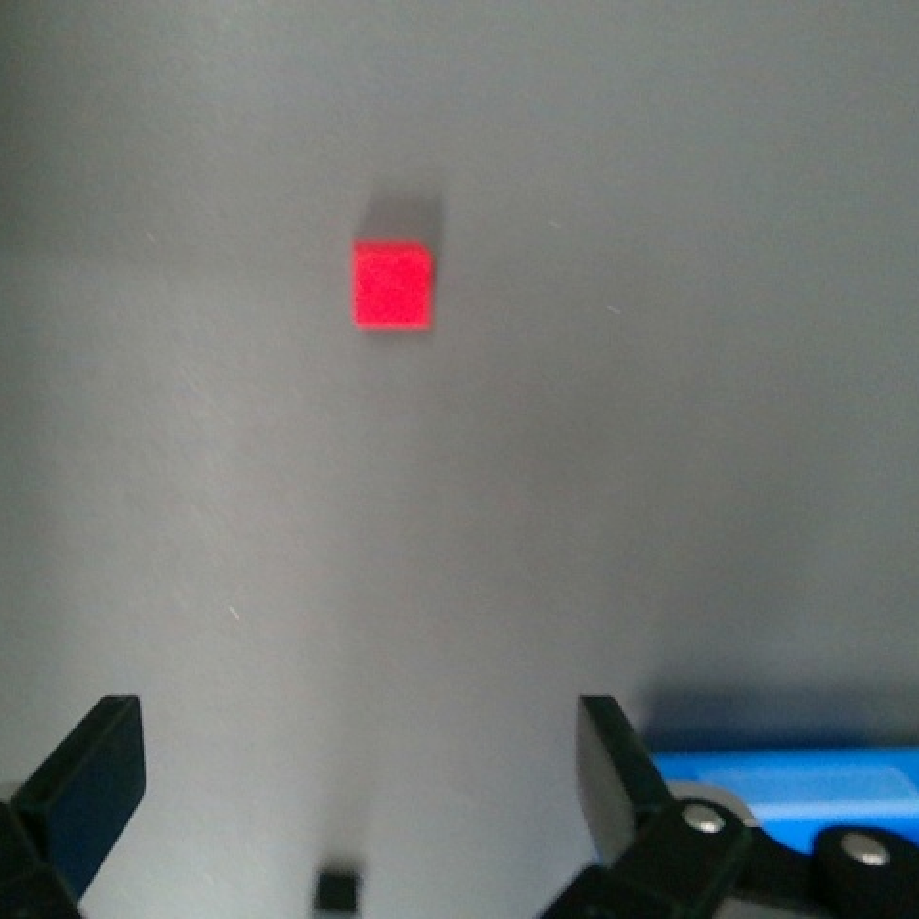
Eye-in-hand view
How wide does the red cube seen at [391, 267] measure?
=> The red cube seen at [391, 267] has a width of 0.037 m.
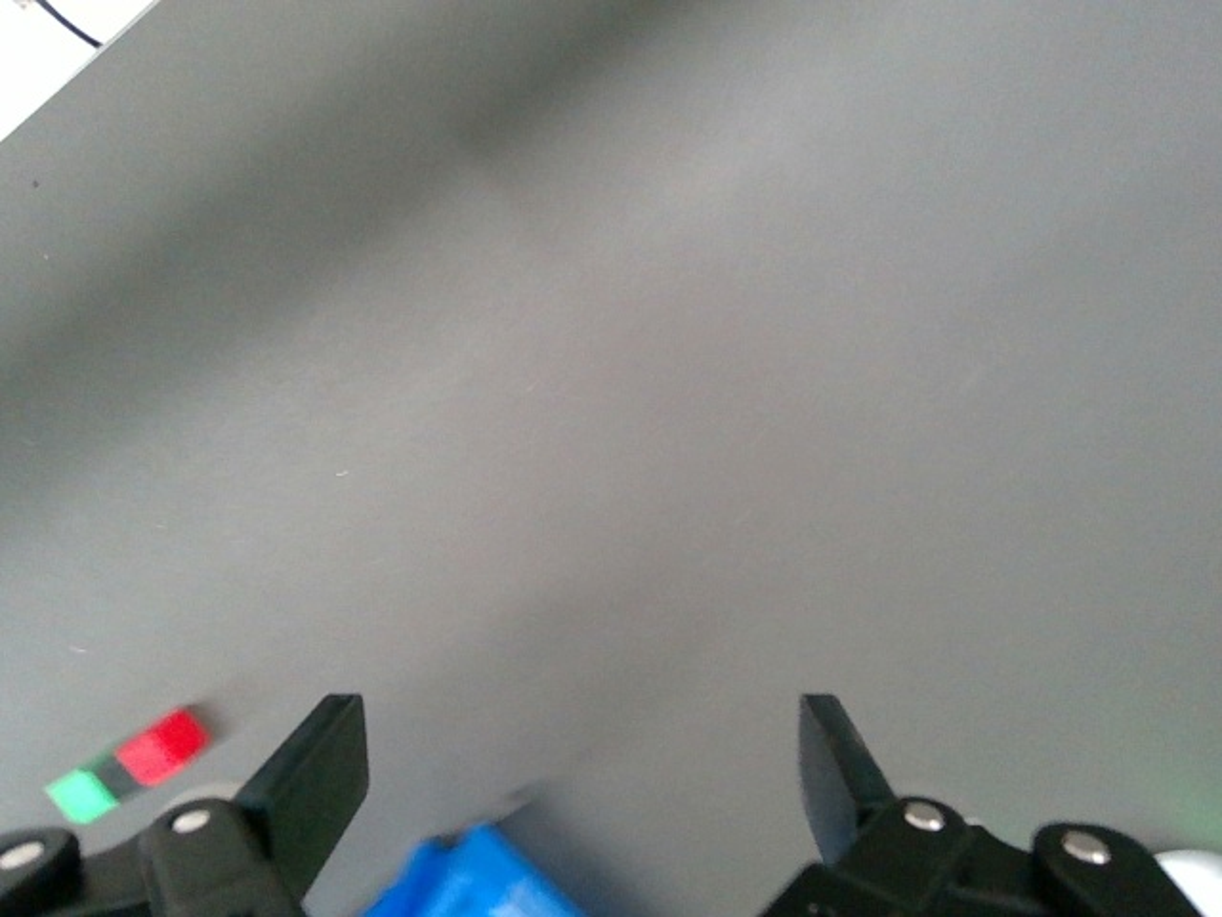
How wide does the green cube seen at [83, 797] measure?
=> The green cube seen at [83, 797] has a width of 0.038 m.
